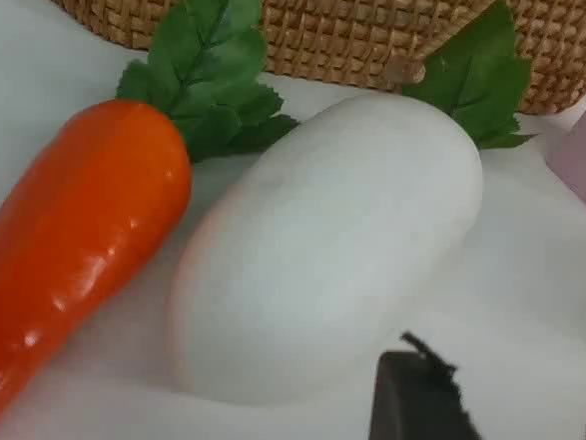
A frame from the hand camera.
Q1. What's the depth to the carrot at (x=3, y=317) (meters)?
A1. approximately 0.191 m

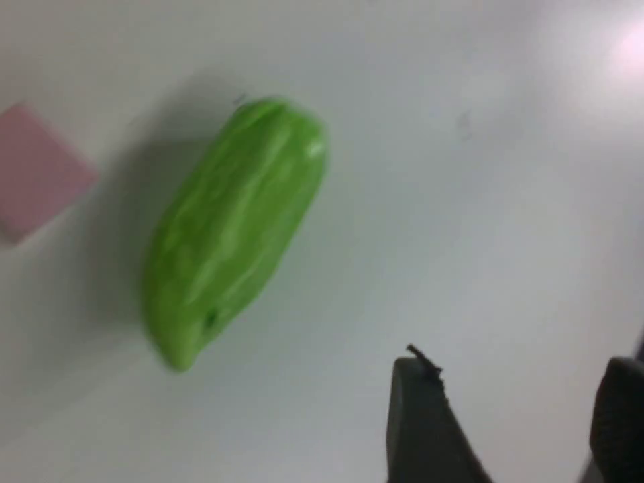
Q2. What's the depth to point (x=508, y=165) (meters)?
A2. approximately 0.412 m

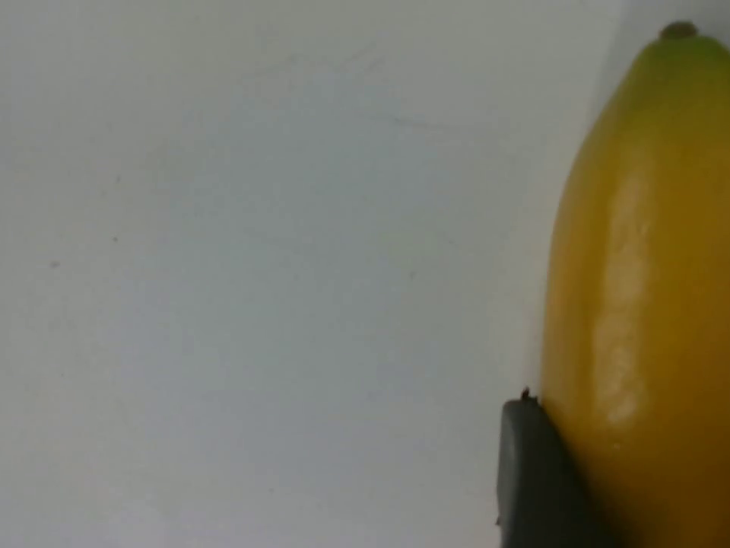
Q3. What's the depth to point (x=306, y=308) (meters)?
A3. approximately 0.135 m

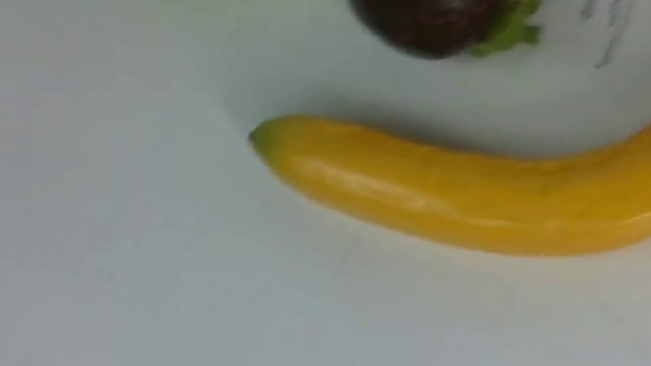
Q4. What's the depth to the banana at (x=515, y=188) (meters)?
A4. approximately 0.303 m

